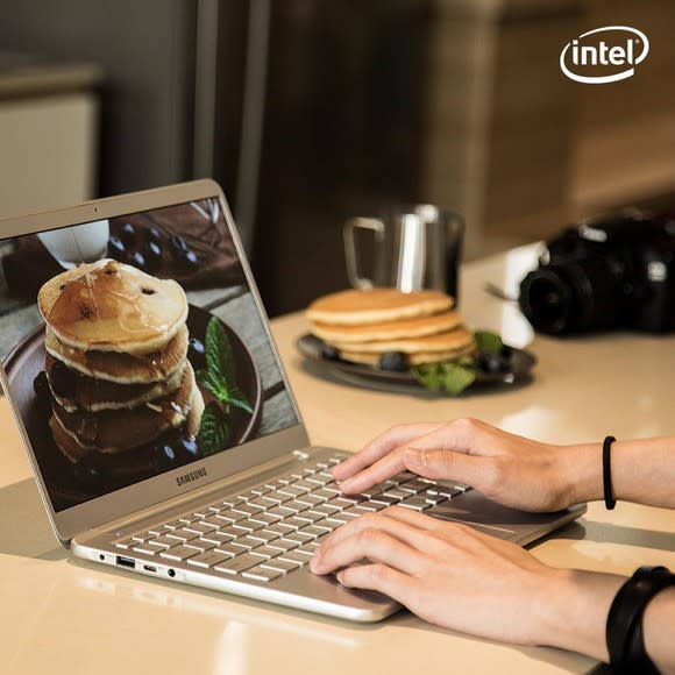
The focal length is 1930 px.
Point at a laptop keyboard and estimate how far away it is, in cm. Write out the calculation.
Position in the image: (277, 520)
Opposite edges: (120, 548), (462, 485)
Size in pixels = √((462 − 120)² + (548 − 485)²) = 348 px
Real size ≈ 22.0 cm
Depth = focal length × real size / size in pixels = 1930 × 22.0 / 348 = 122.0 cm
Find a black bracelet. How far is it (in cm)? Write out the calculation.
Position in the image: (608, 473)
Opposite edges: (606, 437), (610, 510)
Size in pixels = √((610 − 606)² + (510 − 437)²) = 73 px
Real size ≈ 4.8 cm
Depth = focal length × real size / size in pixels = 1930 × 4.8 / 73 = 126.9 cm
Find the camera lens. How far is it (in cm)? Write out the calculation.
Position in the image: (573, 297)
Opposite edges: (520, 302), (623, 293)
Size in pixels = √((623 − 520)² + (302 − 293)²) = 103 px
Real size ≈ 9.4 cm
Depth = focal length × real size / size in pixels = 1930 × 9.4 / 103 = 176.1 cm
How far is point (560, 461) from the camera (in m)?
1.267
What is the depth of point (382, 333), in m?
1.560
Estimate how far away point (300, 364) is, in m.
1.661
